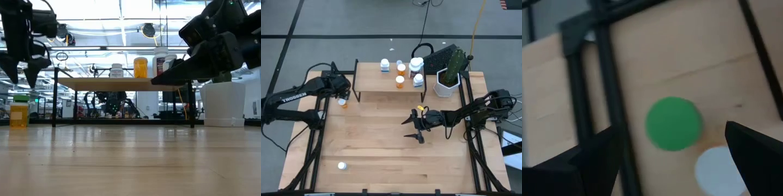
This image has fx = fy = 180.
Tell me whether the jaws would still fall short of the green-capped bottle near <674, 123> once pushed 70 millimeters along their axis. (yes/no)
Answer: no
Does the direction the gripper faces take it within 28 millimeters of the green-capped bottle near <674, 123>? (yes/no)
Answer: yes
